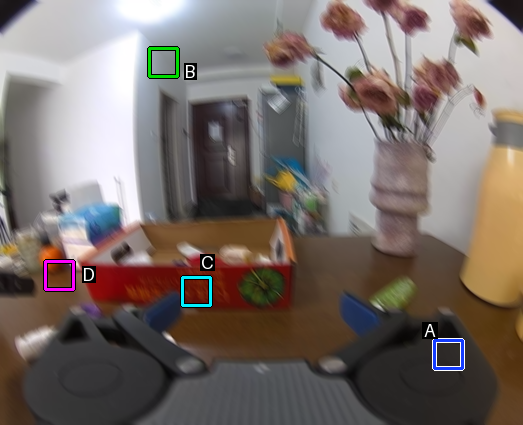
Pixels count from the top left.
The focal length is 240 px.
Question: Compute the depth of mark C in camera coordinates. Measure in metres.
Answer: 0.30 m.

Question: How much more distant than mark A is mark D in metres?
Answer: 0.34 m.

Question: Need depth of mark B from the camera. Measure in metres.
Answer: 2.72 m.

